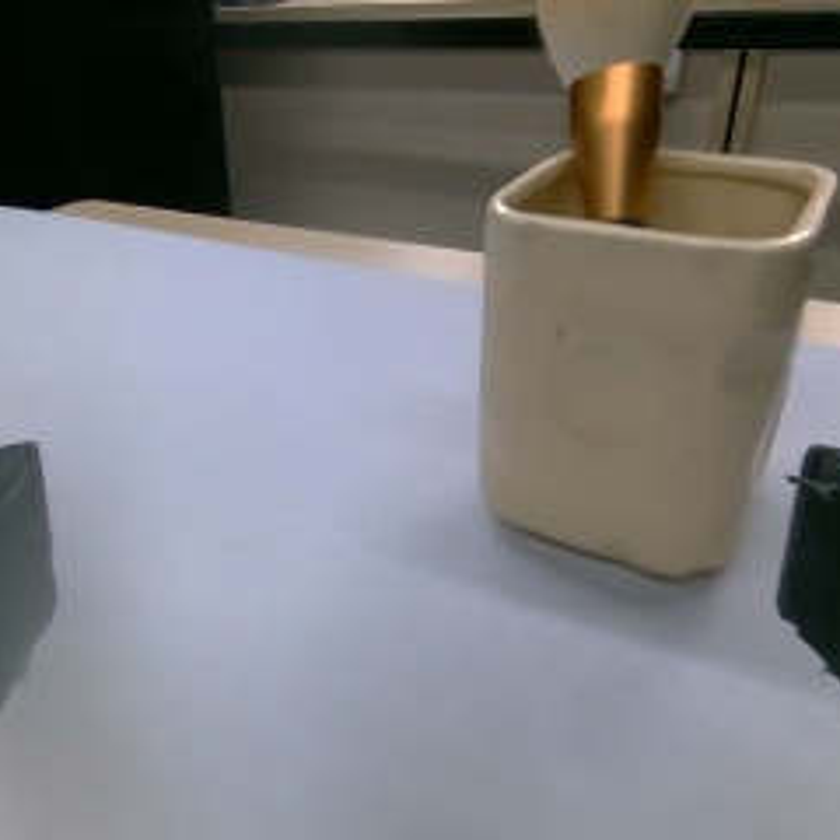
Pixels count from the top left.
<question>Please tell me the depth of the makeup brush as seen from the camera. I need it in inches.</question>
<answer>8.7 inches.</answer>
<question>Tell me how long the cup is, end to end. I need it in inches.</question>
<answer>5.1 inches.</answer>
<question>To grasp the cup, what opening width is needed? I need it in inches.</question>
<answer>3.1 inches.</answer>
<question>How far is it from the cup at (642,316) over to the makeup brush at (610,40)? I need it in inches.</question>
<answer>3.6 inches.</answer>
